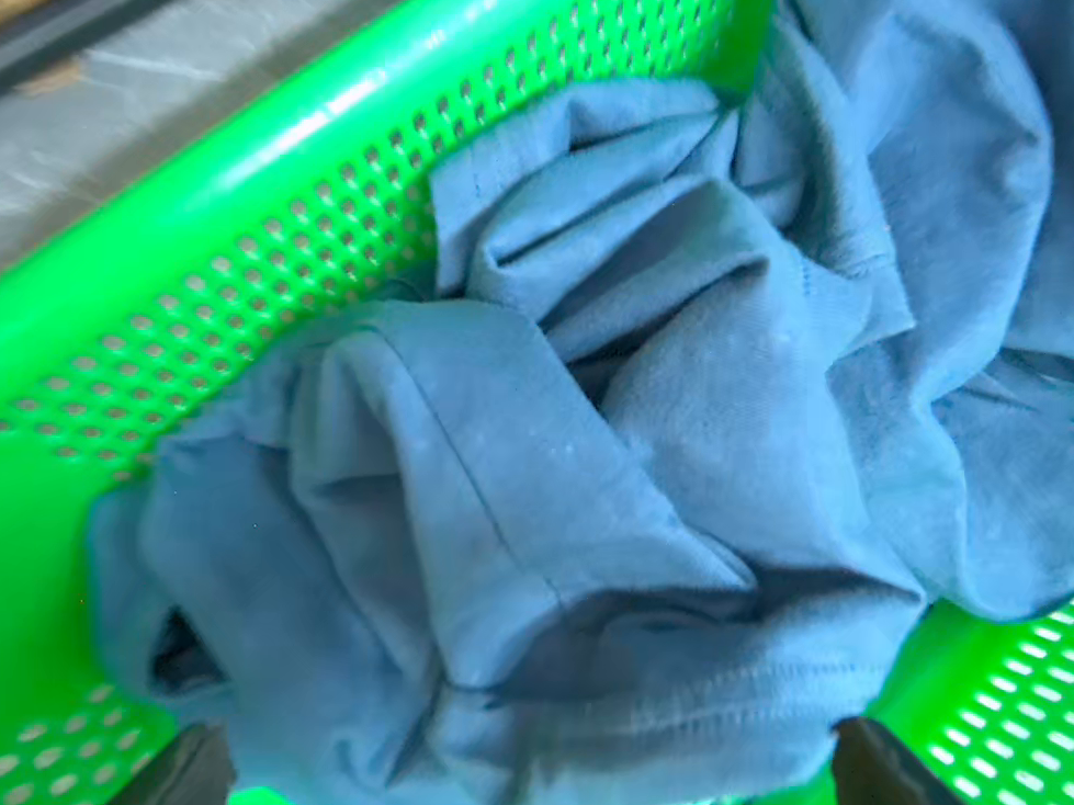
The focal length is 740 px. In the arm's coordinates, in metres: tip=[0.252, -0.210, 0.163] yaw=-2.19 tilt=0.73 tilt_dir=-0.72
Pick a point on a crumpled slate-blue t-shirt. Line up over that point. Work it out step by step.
Crumpled slate-blue t-shirt: at (705, 438)
Spot straight below the gripper: (509, 666)
Offset right in the image ≈ 0.040 m
Offset up in the image ≈ 0.046 m
Image right, in the arm's axes = (cos(yaw), sin(yaw)) = (cos(-2.19), sin(-2.19)) = (-0.580, -0.814)
Image up, in the arm's axes = (-sin(yaw), cos(yaw)) = (0.814, -0.580)
Move = offset right × image right + offset up × image up = 0.040 × (-0.580, -0.814) + 0.046 × (0.814, -0.580) = (0.014, -0.059) m
Goal = tip + move = (0.252, -0.210) + (0.014, -0.059) = (0.266, -0.269) m
Distance to move = √(0.014² + (-0.059)²) = 0.061 m
Lined up to begin with (within 0.02 m)? 0.061 ≥ 0.02, so no
